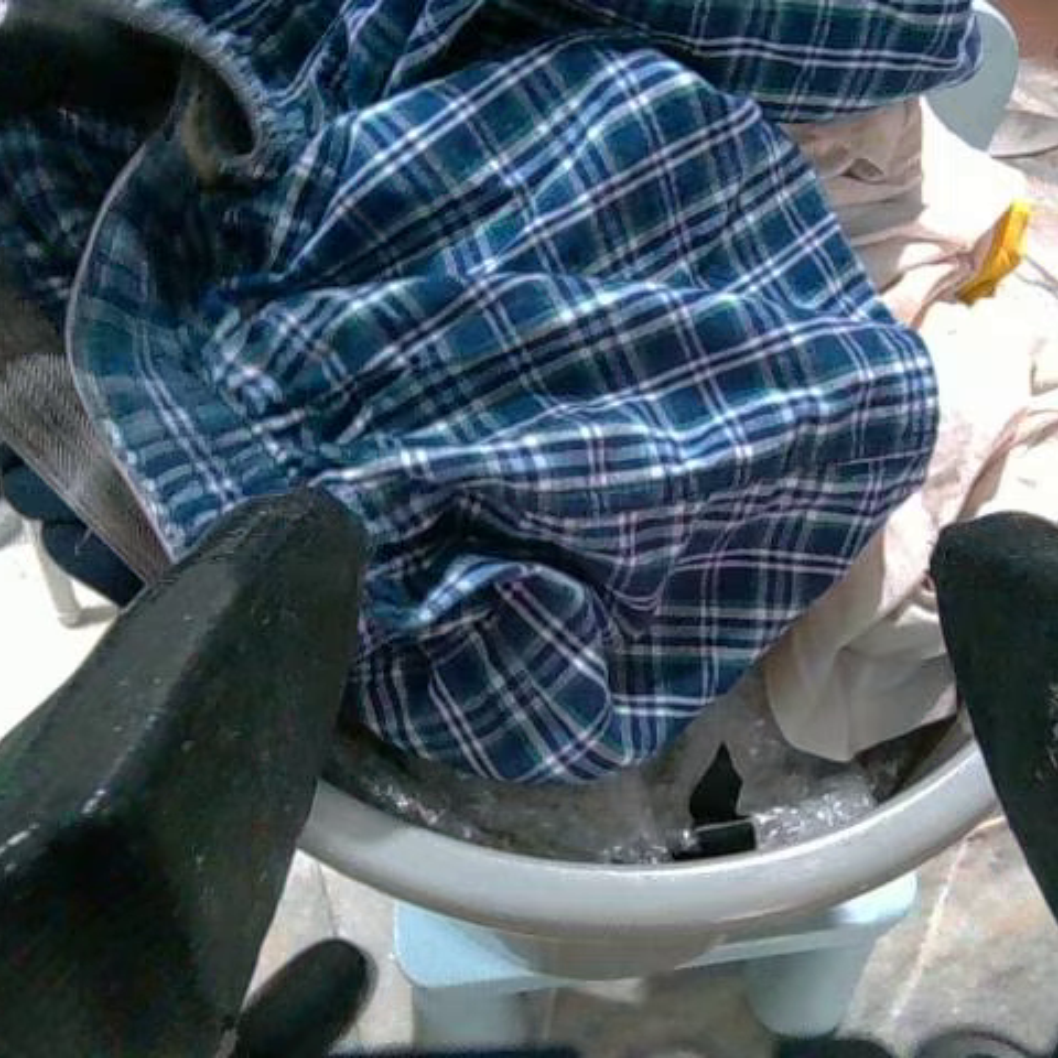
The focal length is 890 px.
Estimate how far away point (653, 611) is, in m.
0.238
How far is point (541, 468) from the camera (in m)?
0.195
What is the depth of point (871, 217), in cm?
30.7
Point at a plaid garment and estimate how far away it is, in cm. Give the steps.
Location: (514, 285)
Edge pixels: (82, 391), (933, 391)
Size in pixels = 933 − 82 = 851 px
True size ≈ 19.6 cm
Distance = focal length × true size / size in pixels = 890 × 19.6 / 851 = 20.5 cm
